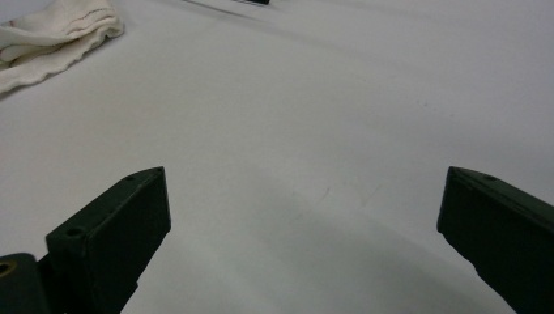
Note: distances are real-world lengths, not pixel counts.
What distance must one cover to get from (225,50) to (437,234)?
8.07 inches

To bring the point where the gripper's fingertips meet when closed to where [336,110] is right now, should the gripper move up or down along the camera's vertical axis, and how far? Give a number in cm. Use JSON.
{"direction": "up", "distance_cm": 3.5}

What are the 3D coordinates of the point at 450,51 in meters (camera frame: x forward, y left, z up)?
(0.189, -0.117, 0.071)

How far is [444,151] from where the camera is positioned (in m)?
0.146

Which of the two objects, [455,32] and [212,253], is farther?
[455,32]

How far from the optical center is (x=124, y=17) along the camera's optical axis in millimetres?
319

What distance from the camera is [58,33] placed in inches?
11.29

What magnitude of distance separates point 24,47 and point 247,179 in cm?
28.3

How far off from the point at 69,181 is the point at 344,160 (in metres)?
0.173

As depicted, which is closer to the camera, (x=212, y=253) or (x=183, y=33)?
(x=212, y=253)

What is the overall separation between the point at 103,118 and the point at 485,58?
0.269 metres

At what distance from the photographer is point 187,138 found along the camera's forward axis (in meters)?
0.185

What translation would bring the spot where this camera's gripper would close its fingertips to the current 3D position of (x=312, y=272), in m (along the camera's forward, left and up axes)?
(0.010, -0.007, -0.043)

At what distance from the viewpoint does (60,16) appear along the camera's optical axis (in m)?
0.318

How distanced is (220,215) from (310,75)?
0.116 metres

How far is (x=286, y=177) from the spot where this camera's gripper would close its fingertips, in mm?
42

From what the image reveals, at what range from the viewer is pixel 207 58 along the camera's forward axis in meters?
0.238

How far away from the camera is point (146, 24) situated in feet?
0.982

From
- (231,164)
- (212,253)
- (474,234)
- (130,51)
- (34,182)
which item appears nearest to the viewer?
(474,234)

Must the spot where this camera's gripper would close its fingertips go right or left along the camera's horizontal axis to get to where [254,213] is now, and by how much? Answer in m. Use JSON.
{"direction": "left", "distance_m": 0.020}

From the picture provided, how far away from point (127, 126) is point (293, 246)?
150 mm

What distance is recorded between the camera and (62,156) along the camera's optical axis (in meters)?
0.197

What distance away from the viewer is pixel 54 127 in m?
0.219

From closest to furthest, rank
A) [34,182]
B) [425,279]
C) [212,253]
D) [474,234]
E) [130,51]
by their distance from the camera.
[474,234]
[425,279]
[212,253]
[34,182]
[130,51]

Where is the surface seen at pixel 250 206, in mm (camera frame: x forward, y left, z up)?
(147, 14, -25)

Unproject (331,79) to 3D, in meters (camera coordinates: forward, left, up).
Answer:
(0.194, -0.037, 0.053)

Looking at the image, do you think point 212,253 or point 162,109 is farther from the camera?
point 162,109
